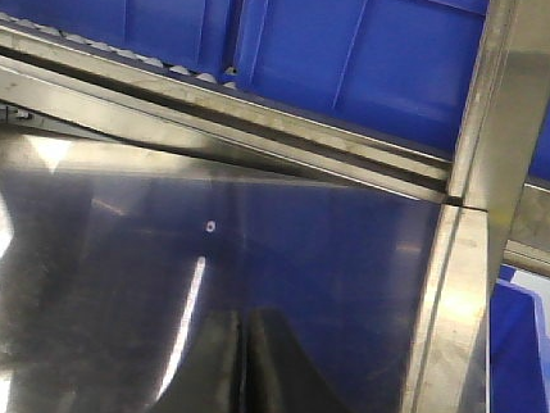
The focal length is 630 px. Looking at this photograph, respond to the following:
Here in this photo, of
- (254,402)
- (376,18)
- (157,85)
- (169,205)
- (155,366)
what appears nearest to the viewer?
(254,402)

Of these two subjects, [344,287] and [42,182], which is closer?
[344,287]

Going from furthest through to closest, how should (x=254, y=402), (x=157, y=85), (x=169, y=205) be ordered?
1. (x=157, y=85)
2. (x=169, y=205)
3. (x=254, y=402)

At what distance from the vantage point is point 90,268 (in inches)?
19.88

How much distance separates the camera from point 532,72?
549 mm

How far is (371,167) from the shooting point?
0.681m

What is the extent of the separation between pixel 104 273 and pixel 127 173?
166 mm

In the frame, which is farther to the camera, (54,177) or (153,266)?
(54,177)

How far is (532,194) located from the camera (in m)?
0.664

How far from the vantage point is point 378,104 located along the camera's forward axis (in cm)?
70.3

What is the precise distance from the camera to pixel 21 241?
52.9cm

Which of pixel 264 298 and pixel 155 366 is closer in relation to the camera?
pixel 155 366

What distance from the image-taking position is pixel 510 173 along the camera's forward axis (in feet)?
1.972

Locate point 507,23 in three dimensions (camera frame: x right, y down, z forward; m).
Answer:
(0.191, -0.151, 0.536)

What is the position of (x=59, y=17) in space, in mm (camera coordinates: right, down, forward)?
(-276, -243, 802)

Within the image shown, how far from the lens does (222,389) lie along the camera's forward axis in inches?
3.44

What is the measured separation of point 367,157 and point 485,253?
0.567 feet

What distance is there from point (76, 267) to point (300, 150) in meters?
0.278

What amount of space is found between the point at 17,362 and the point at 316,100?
0.436m

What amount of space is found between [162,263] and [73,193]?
5.68 inches

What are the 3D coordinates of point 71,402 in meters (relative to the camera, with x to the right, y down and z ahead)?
(-0.127, 0.122, 0.393)

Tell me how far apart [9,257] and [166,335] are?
0.524 ft

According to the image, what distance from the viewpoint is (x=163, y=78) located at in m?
0.699
